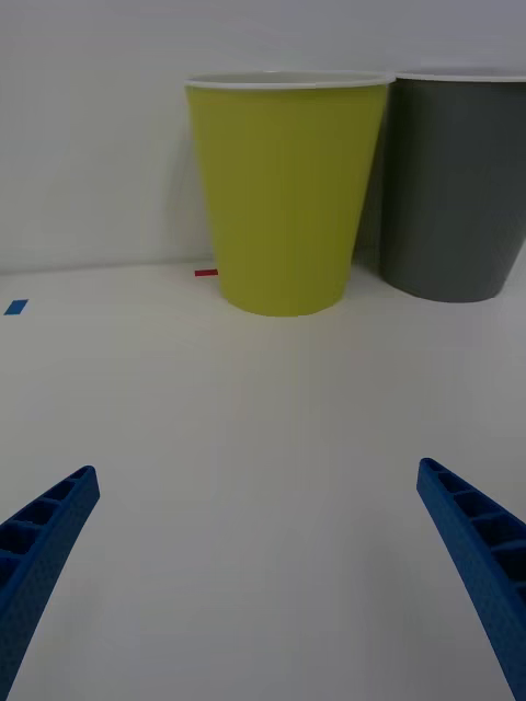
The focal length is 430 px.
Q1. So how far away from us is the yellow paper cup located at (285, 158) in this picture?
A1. About 38.0 cm

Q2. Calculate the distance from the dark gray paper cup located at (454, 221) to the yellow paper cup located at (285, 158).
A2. About 20.0 cm

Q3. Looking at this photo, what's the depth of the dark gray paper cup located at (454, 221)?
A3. About 45.4 cm

